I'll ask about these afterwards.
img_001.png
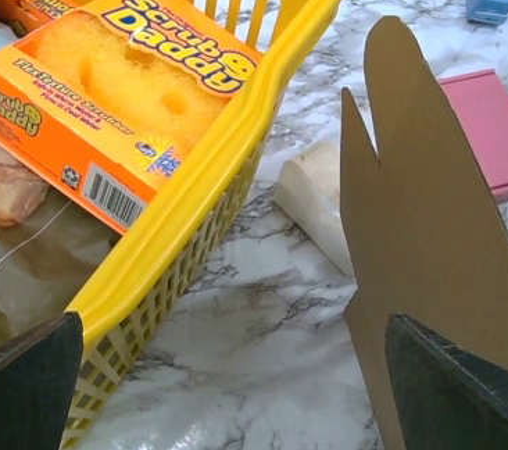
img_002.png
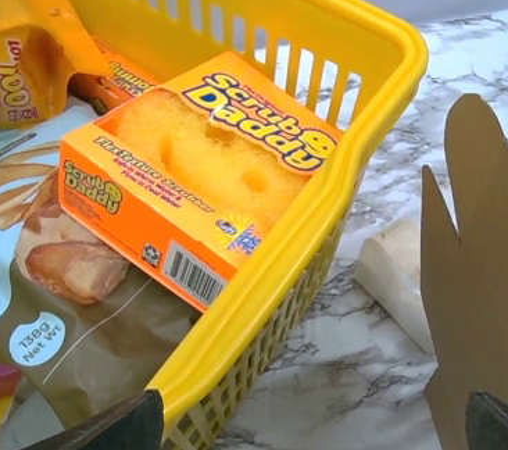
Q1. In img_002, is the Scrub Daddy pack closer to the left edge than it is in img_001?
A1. no

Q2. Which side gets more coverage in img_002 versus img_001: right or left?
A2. left

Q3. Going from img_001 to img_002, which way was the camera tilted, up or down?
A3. up

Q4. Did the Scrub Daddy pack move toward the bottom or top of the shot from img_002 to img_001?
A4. top

